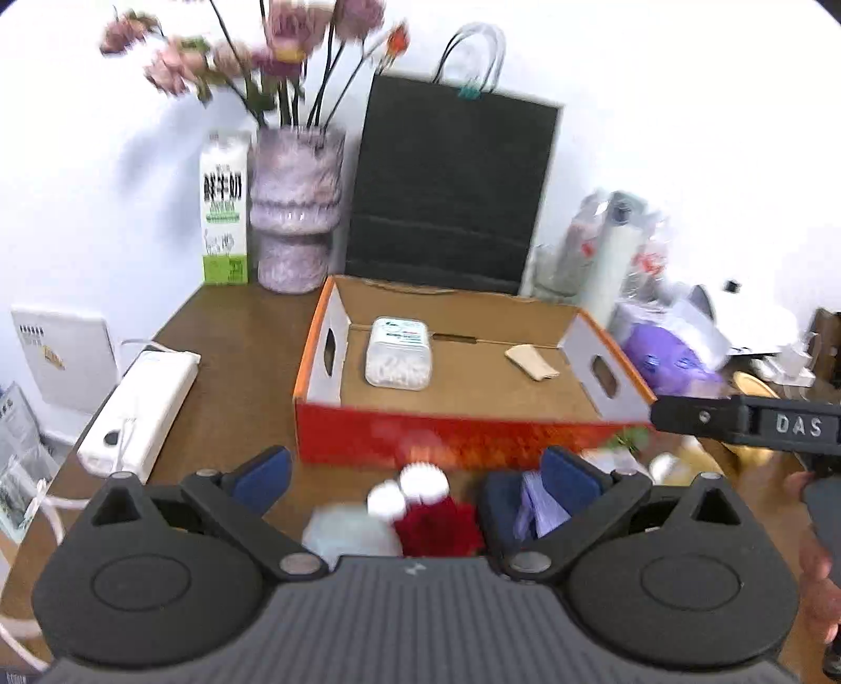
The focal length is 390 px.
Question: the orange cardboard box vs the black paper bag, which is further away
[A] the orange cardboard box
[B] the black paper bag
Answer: B

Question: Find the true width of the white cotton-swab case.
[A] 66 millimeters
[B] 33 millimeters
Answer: A

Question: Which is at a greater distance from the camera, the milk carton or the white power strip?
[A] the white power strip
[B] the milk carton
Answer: B

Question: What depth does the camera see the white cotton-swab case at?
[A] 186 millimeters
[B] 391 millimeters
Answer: B

